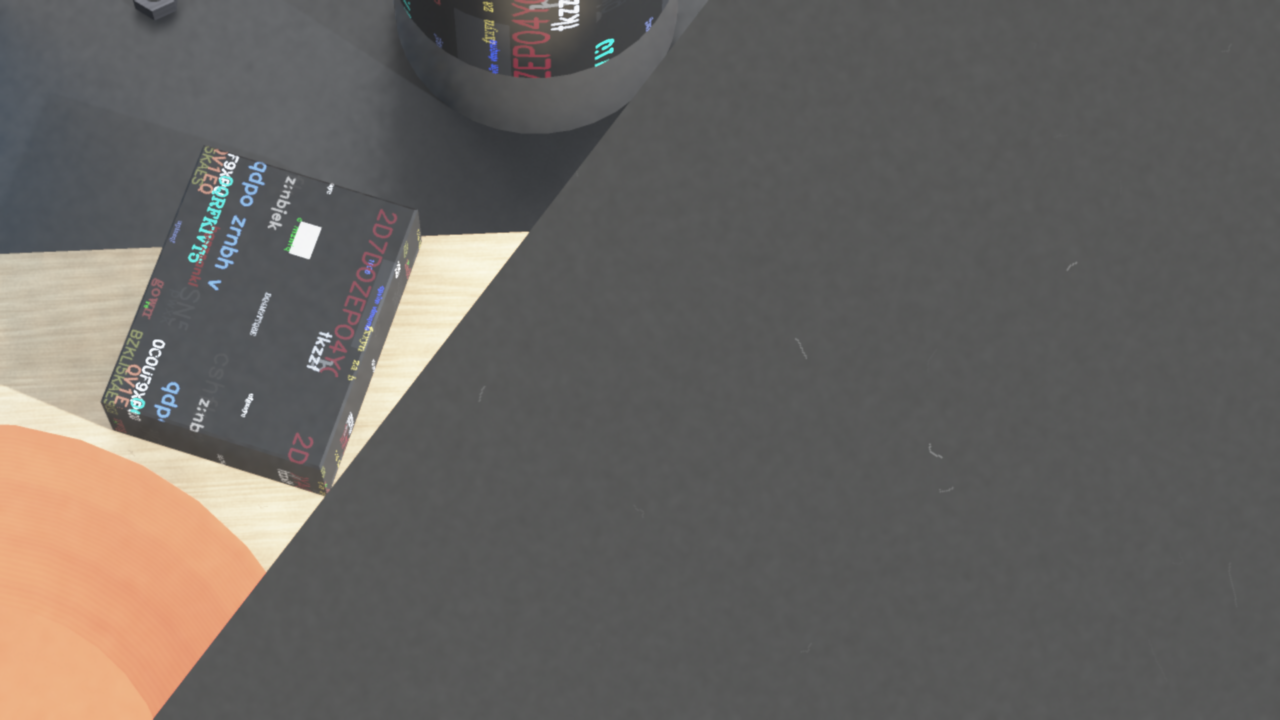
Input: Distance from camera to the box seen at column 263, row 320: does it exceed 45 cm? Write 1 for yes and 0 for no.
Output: 1
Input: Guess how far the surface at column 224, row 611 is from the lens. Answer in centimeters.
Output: 86 cm
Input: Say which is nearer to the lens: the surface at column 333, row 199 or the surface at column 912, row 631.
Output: the surface at column 912, row 631
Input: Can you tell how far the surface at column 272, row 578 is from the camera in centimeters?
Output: 36 cm
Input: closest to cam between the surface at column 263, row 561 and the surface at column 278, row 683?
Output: the surface at column 278, row 683
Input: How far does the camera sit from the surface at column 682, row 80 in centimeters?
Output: 38 cm
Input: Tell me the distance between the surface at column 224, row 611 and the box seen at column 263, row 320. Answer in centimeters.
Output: 9 cm
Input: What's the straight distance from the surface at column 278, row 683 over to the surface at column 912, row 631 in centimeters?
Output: 7 cm
